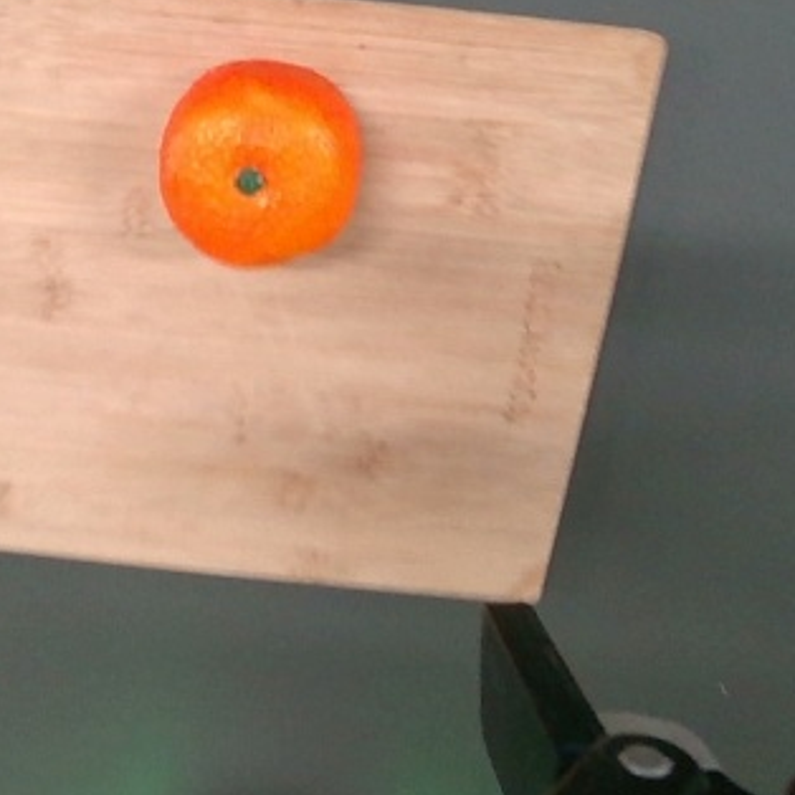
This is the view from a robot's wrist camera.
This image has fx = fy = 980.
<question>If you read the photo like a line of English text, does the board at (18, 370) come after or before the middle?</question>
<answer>Before.</answer>
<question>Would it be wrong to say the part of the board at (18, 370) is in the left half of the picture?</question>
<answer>No.</answer>
